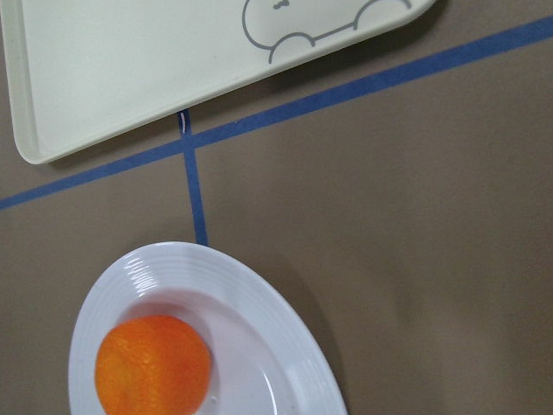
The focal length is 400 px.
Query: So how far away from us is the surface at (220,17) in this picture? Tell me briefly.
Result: The distance between the lens and the surface at (220,17) is 0.273 meters.
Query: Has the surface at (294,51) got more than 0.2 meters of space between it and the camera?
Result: Yep.
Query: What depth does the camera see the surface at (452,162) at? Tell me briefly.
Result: The surface at (452,162) appears at a camera distance of 0.207 meters.
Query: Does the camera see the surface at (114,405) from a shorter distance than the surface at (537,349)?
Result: Nope.
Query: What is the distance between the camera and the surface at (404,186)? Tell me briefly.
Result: The camera is separated from the surface at (404,186) by 0.218 meters.
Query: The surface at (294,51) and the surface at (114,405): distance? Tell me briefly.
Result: The surface at (114,405) lies at a distance from the surface at (294,51) of about 0.239 meters.
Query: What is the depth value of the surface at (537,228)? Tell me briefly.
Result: From the viewpoint of this photo, the surface at (537,228) is 0.189 meters away.
